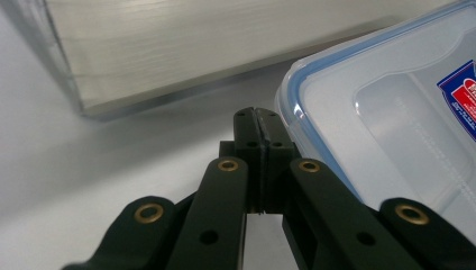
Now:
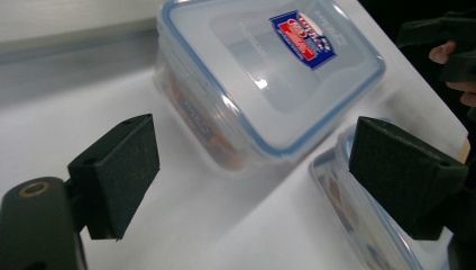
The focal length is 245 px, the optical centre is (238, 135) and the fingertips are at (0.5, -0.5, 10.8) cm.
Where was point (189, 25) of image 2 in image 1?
[324, 106]
